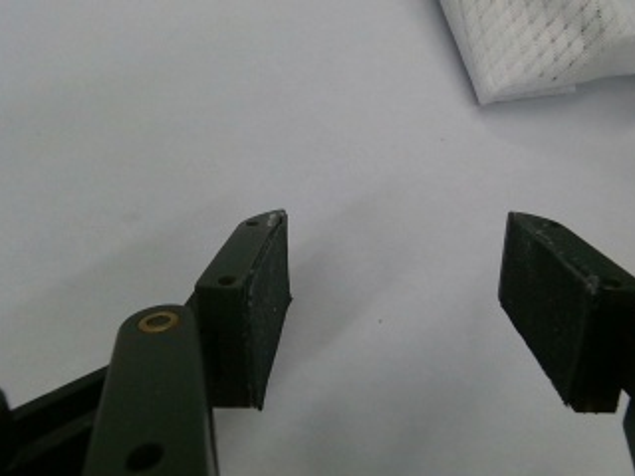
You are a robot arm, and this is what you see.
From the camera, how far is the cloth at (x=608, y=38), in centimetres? Roughly 16 cm from the viewpoint.
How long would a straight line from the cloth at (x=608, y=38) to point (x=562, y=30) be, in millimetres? Roughly 18 mm.
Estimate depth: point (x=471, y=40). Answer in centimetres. It's 18 cm away.
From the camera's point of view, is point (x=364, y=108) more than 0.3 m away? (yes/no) no
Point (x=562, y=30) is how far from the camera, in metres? 0.17 m from the camera.
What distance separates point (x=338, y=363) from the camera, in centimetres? Approximately 13 cm.
